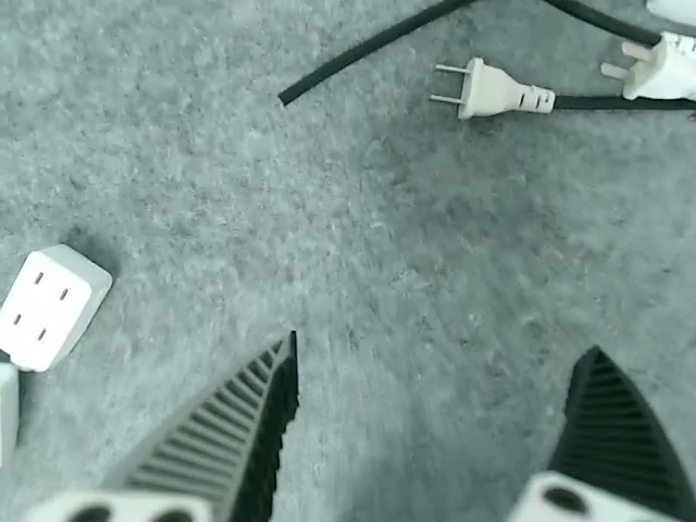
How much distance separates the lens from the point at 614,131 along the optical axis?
222mm

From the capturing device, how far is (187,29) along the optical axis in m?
0.215

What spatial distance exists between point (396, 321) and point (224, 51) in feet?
0.472

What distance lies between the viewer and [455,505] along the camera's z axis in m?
0.239

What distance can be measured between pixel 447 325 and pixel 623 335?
3.26 inches

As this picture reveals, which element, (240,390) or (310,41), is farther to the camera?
(310,41)

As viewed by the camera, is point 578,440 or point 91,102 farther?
point 91,102

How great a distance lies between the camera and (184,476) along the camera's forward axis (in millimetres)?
81

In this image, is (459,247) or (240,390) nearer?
(240,390)

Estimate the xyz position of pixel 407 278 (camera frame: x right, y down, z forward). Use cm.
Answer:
(2.8, 0.8, 22.9)

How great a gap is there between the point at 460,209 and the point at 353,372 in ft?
0.299

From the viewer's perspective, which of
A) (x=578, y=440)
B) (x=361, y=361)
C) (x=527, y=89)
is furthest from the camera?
(x=361, y=361)

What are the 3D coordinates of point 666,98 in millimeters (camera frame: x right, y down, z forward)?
(142, -73, 218)

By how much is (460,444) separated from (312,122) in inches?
6.56

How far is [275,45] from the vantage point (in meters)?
0.217

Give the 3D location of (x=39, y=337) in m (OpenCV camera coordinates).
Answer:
(-0.132, 0.032, 0.212)

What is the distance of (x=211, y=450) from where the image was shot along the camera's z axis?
0.282ft

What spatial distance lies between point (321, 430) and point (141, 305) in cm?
10.3

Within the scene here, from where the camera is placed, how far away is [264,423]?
0.095 m

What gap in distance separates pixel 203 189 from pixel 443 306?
0.123m

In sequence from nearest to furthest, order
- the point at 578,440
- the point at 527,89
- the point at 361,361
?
the point at 578,440 < the point at 527,89 < the point at 361,361

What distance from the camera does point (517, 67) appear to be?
218mm

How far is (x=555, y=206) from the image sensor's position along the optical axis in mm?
225
